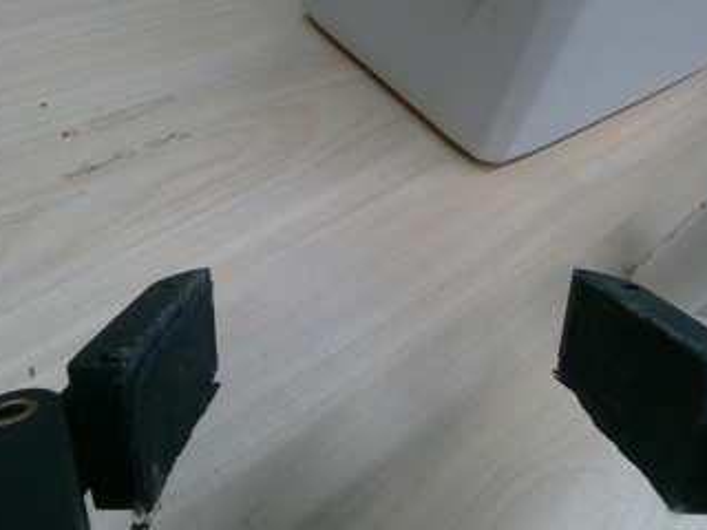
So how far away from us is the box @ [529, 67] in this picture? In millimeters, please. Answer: 165 millimeters
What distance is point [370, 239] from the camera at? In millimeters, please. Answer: 182 millimeters
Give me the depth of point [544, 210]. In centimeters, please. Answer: 20.2 centimeters
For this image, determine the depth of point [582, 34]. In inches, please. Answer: 6.2 inches
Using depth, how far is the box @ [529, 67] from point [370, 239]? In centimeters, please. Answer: 8.2 centimeters
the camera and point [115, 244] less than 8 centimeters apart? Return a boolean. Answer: false
